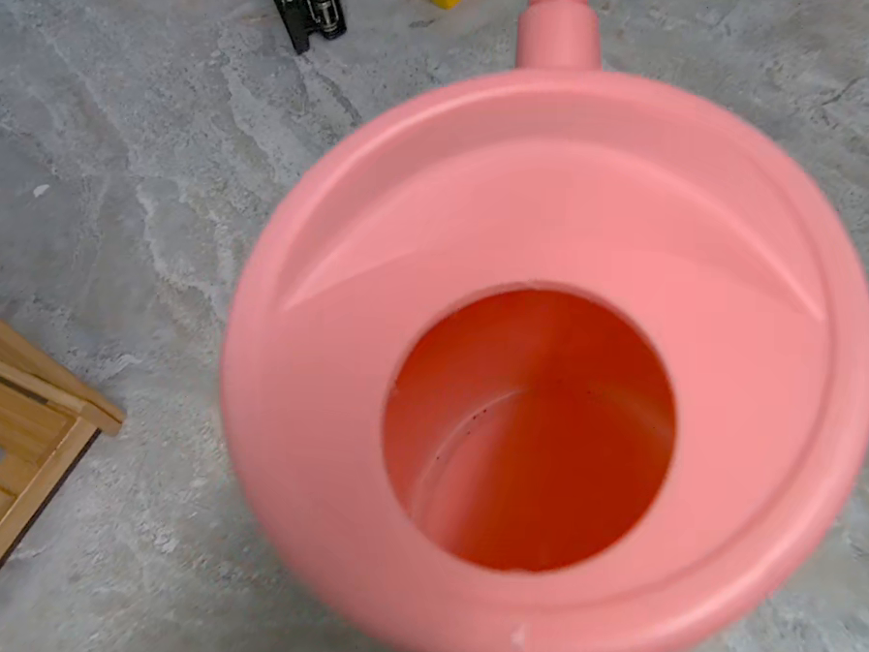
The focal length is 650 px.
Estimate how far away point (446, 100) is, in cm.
10.7
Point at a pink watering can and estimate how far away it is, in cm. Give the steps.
Pixel: (660, 386)
Edges: (276, 212), (725, 624)
Span in the image = √((725 − 276)² + (624 − 212)²) = 609 px
Real span ≈ 8.6 cm
Distance from the camera = focal length × real span / span in the image = 650 × 8.6 / 609 = 9.2 cm
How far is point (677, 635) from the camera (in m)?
0.074
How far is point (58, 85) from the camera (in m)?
0.396
